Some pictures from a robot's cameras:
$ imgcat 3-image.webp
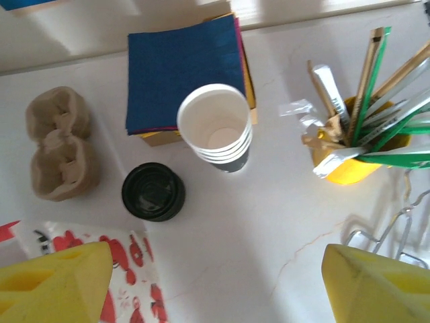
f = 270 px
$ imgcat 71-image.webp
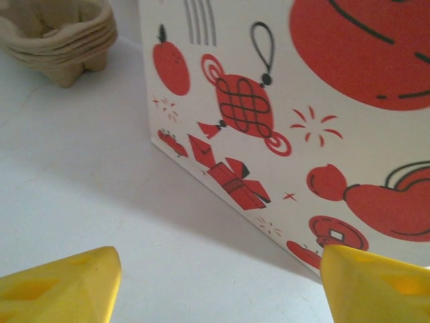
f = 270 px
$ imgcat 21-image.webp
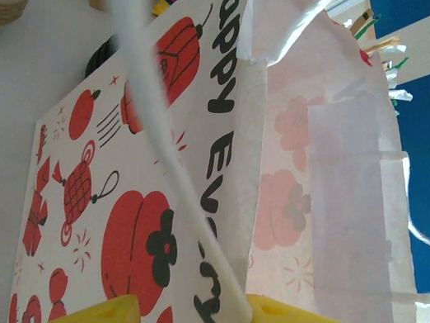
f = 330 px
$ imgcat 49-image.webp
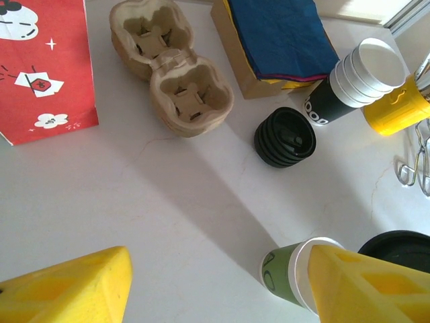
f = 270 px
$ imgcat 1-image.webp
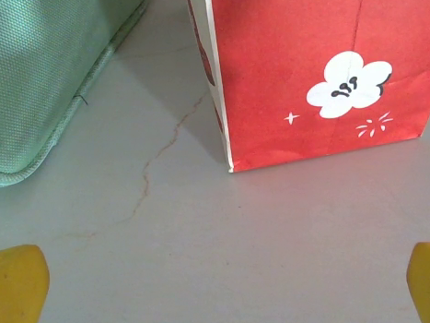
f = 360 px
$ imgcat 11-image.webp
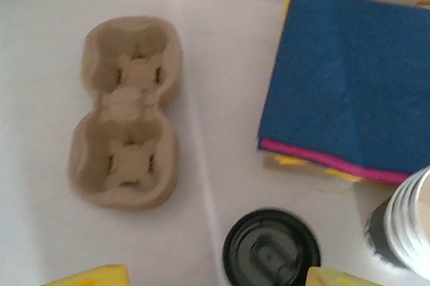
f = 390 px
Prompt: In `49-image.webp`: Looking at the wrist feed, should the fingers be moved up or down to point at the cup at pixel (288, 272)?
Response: Down, in the camera frame.

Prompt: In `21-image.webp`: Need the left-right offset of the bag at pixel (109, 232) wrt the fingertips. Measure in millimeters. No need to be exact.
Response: Around 39 mm left.

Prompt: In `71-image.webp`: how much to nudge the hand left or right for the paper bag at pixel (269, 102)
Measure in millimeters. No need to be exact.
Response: 23 mm right, approximately.

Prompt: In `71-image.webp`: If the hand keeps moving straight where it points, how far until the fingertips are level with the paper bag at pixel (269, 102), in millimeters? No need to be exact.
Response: Estimated 53 mm.

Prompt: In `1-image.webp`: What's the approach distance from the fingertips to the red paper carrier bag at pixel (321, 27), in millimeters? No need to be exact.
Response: Around 68 mm to go.

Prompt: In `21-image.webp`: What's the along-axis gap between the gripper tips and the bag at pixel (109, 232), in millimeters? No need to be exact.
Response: 67 mm.

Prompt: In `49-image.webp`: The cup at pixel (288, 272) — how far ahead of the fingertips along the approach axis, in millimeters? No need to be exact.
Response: 147 mm along the approach axis.

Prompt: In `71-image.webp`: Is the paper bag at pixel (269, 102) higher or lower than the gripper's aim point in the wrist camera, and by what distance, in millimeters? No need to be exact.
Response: Offset is 44 mm up.

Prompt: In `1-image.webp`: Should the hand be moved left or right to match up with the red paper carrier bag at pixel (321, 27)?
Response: Looks like right.

